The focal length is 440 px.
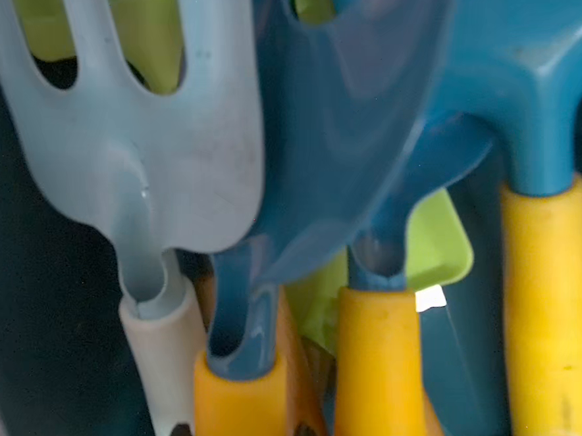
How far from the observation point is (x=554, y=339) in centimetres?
12.3

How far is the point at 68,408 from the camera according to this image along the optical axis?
0.336 feet

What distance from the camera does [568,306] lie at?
11.9cm

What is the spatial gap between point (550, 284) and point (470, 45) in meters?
0.060

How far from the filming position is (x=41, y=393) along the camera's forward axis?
3.71 inches

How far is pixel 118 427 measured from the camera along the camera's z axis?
11.9cm

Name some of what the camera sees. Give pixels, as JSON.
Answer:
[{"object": "hand rake", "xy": [343, 143]}, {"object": "pale blue fork", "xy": [151, 127]}]

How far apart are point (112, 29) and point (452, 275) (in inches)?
3.79

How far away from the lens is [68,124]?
0.082 meters

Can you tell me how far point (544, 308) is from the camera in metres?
0.120

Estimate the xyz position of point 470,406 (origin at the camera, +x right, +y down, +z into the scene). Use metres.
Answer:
(0.061, 0.062, 0.167)

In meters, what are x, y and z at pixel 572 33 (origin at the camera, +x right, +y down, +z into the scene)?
(0.051, -0.032, 0.089)

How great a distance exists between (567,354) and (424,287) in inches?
1.57

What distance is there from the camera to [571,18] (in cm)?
8.8

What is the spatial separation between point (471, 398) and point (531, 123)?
0.340 ft
